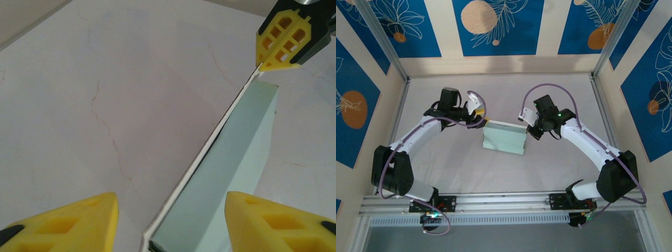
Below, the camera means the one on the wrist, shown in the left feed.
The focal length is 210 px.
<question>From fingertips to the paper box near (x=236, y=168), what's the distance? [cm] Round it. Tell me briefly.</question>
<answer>The gap between the jaw tips and the paper box near (x=236, y=168) is about 9cm.</answer>
